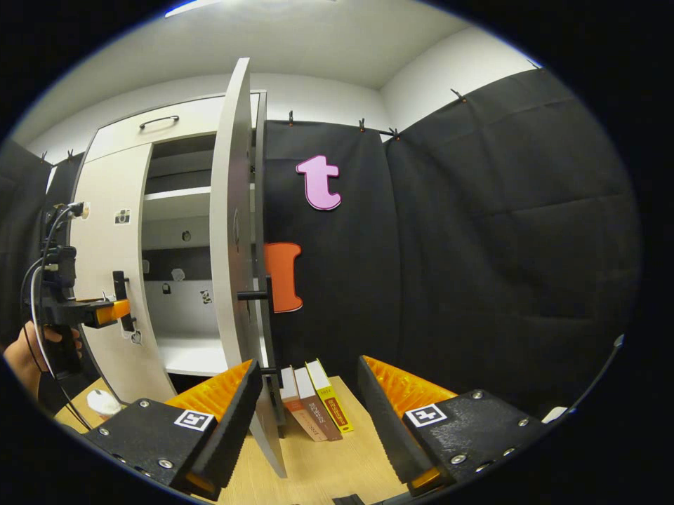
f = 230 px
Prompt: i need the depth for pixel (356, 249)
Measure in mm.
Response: 955 mm

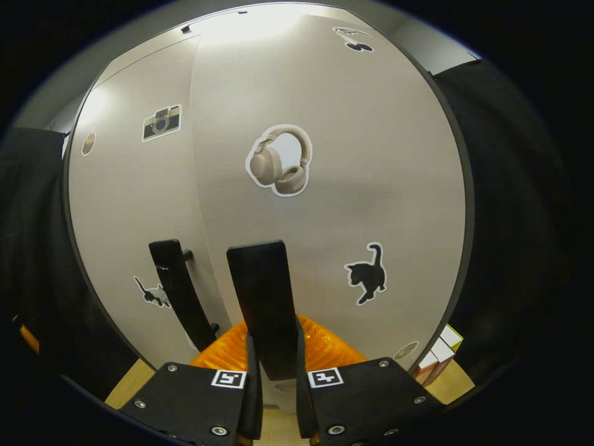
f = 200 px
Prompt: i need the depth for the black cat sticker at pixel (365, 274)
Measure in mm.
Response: 151 mm

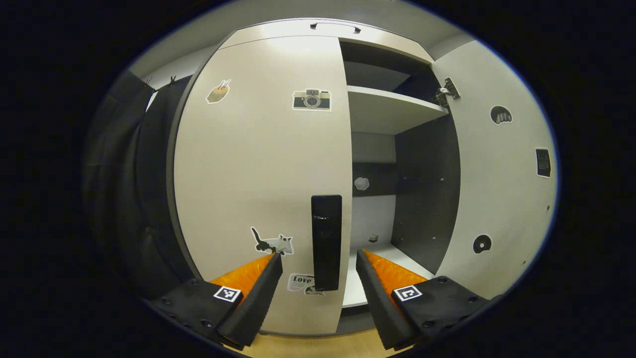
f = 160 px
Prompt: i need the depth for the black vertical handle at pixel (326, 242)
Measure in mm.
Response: 145 mm

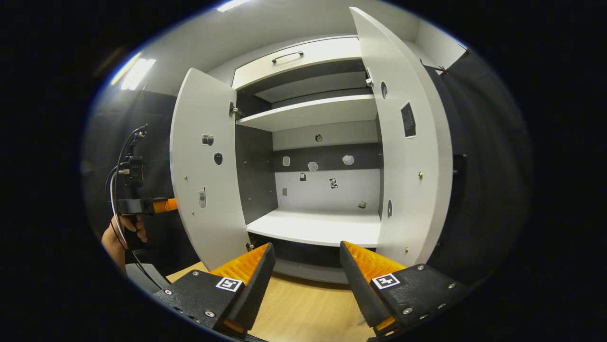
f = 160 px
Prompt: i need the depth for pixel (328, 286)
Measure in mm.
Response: 491 mm

